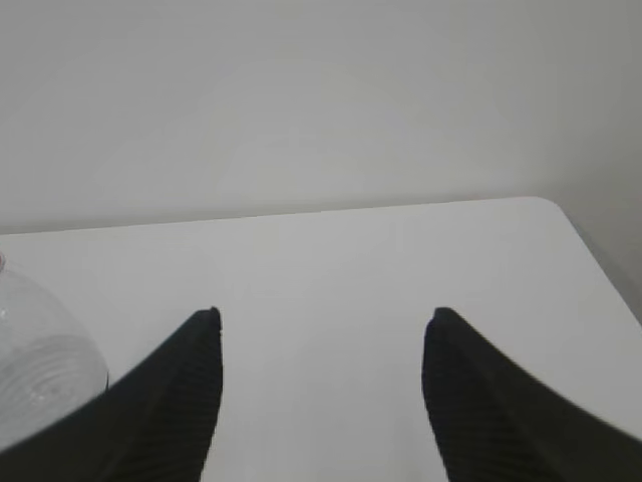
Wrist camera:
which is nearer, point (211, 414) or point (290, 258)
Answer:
Pretty sure it's point (211, 414).
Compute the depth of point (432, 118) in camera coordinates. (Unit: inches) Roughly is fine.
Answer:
I'd estimate 20 in.
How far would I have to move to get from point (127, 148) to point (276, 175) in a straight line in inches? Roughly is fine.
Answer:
Around 6 in.
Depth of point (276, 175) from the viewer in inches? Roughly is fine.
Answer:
The depth is 22 in.
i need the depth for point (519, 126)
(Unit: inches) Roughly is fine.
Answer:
20 in from the camera.
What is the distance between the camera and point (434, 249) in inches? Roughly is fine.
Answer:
It's 20 in away.
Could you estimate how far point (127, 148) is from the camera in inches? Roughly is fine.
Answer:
Depth: 21 in.
